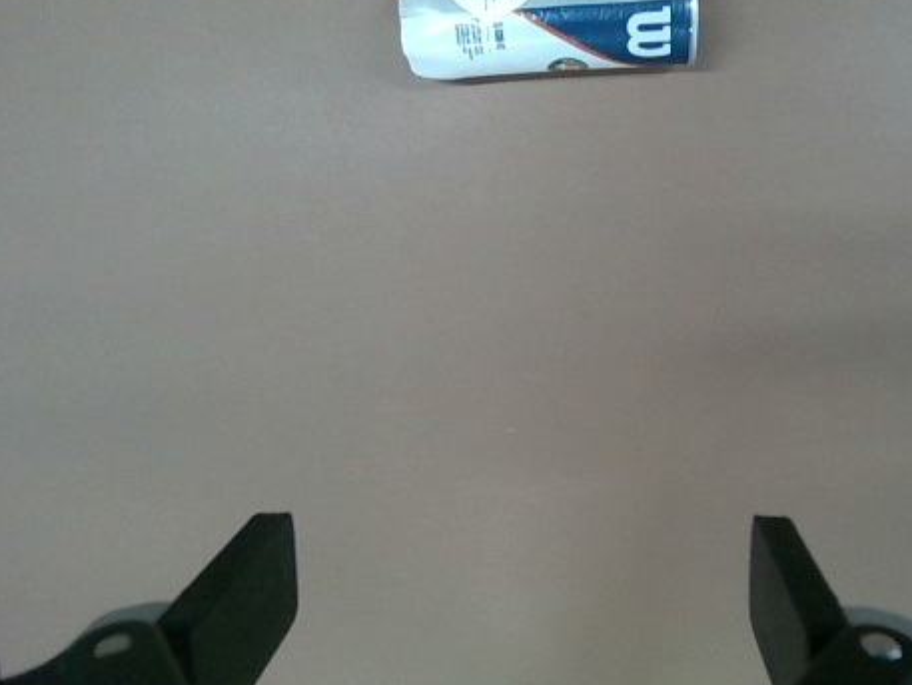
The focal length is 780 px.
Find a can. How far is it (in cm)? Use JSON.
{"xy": [515, 20], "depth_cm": 53.7}
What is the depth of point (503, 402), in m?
0.65
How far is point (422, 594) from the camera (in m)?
0.68
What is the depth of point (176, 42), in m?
0.62
